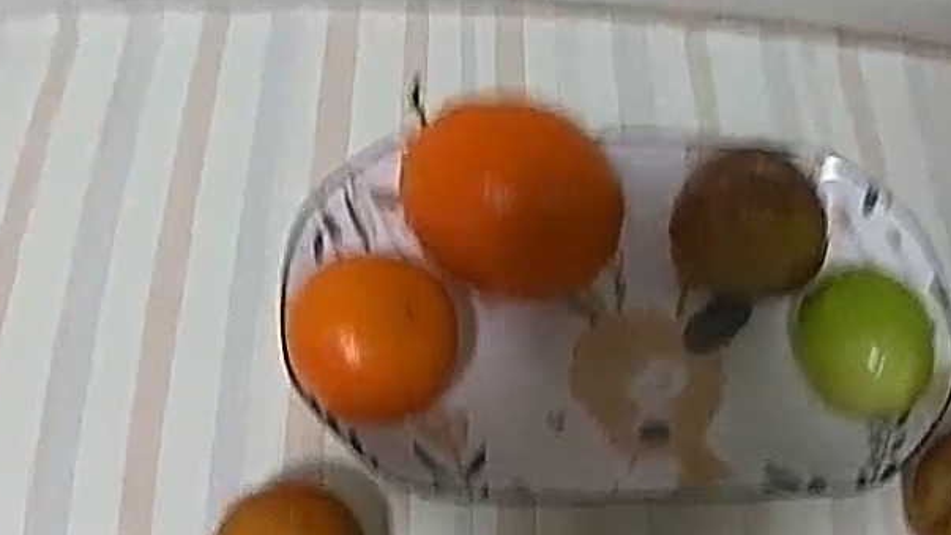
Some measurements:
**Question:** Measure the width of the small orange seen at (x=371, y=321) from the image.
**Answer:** 59 millimetres.

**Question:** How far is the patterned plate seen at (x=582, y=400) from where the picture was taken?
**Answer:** 367 millimetres.

